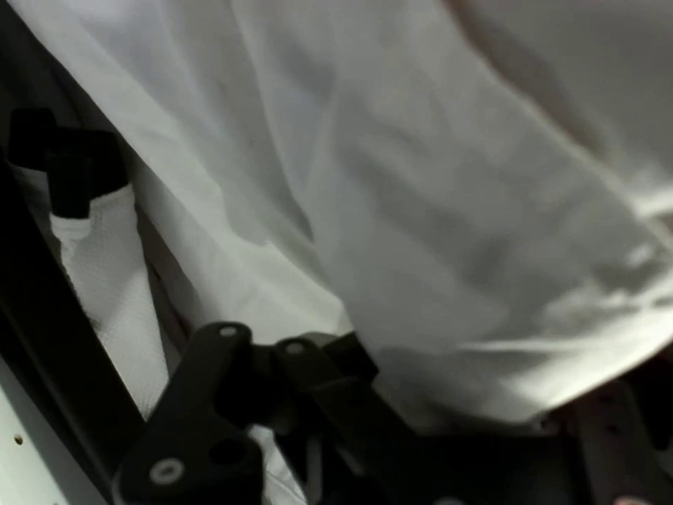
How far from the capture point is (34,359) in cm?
21.8

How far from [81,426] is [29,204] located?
109 mm

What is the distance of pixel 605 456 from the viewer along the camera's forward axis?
0.079 meters

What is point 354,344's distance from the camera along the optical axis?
0.398 ft

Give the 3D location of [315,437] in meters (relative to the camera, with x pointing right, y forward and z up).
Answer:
(-0.004, 0.103, -0.037)

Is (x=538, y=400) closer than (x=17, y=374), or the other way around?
(x=538, y=400)

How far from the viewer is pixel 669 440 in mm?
103

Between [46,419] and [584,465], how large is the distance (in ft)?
0.734

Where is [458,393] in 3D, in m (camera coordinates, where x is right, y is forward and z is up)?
(0.024, 0.103, -0.028)

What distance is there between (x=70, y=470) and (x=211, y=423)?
0.563ft

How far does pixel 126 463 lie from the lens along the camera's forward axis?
0.084m

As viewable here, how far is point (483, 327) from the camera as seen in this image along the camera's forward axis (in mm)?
105

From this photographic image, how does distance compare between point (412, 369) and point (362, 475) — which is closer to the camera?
point (362, 475)

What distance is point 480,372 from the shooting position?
10.4 cm

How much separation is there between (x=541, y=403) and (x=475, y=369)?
0.048ft

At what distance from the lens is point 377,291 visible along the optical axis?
4.77 inches

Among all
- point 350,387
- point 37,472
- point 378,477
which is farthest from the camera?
point 37,472

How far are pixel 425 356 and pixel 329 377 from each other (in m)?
0.021

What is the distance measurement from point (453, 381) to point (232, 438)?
0.146ft

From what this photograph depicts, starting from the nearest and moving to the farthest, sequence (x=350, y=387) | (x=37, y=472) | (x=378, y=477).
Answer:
(x=378, y=477)
(x=350, y=387)
(x=37, y=472)

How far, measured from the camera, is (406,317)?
0.117 m

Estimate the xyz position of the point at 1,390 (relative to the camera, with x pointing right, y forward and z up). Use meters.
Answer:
(-0.139, 0.210, -0.057)

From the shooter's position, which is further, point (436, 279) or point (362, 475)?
point (436, 279)
